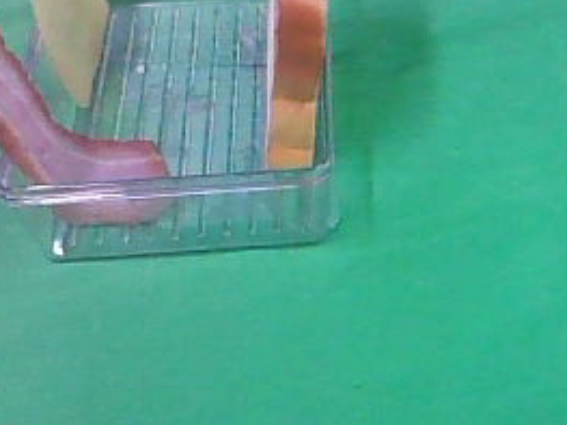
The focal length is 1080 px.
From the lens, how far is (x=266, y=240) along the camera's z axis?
463 millimetres

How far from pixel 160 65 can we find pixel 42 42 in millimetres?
56

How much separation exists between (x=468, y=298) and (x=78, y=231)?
16.9cm

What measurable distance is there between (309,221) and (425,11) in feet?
0.508

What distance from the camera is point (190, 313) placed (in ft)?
1.456

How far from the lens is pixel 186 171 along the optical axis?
1.637ft

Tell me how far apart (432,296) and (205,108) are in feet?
0.508

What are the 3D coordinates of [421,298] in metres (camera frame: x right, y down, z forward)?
(0.056, 0.035, 0.435)

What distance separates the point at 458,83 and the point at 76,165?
181mm

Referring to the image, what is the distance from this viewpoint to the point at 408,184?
1.566 ft

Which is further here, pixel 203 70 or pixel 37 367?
pixel 203 70

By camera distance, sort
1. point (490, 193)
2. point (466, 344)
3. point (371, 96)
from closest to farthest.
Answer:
1. point (466, 344)
2. point (490, 193)
3. point (371, 96)

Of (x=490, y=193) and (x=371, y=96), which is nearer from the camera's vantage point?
(x=490, y=193)

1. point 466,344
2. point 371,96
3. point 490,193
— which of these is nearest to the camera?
point 466,344

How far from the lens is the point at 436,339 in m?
0.420

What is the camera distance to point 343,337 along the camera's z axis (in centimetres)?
42.6

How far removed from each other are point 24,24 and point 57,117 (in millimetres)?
75

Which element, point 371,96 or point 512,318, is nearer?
point 512,318

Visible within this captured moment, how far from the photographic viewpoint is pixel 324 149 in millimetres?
455

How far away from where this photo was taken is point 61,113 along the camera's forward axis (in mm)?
528

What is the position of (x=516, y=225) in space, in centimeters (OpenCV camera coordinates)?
(10.0, 0.5, 45.5)

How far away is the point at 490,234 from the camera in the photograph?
45.4 centimetres

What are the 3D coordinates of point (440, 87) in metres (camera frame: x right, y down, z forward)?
(0.076, -0.060, 0.517)
